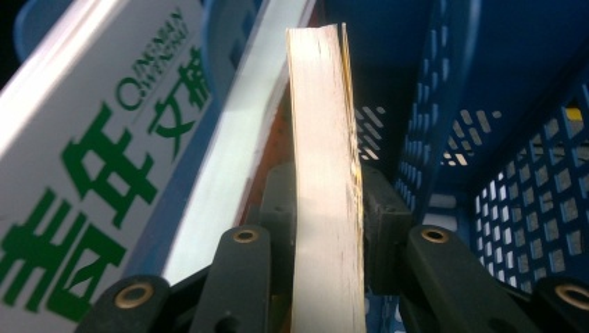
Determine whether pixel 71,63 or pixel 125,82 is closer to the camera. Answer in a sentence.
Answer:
It looks like pixel 71,63 is nearer.
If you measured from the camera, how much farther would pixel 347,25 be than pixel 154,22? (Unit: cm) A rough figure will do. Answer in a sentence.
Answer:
That's about 3 centimeters.
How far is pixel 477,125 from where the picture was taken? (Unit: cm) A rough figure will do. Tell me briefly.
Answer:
Approximately 23 centimeters.
